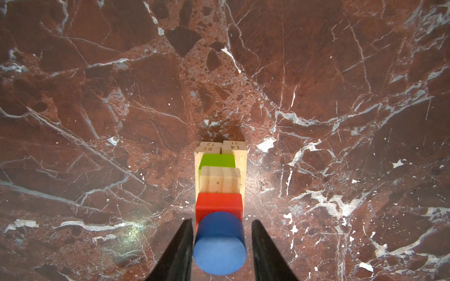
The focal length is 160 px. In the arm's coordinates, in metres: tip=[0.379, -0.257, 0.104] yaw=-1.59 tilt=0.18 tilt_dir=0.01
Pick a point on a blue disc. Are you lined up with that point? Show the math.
Blue disc: at (219, 253)
Spot straight below the gripper: (222, 231)
Error right in the image ≈ -0.002 m
Error up in the image ≈ -0.005 m
Image right, in the arm's axes = (cos(yaw), sin(yaw)) = (cos(-1.59), sin(-1.59)) = (-0.019, -1.000)
Image up, in the arm's axes = (-sin(yaw), cos(yaw)) = (1.000, -0.019)
Move = error right * image right + error up * image up = -0.002 * (-0.019, -1.000) + (-0.005) * (1.000, -0.019) = (-0.005, 0.002) m
Target = tip + move = (0.379, -0.257) + (-0.005, 0.002) = (0.374, -0.255) m
Length of the move = sqrt((-0.005)^2 + 0.002^2) = 0.005 m
Lined up (within 0.02 m)? 0.005 < 0.02, so yes
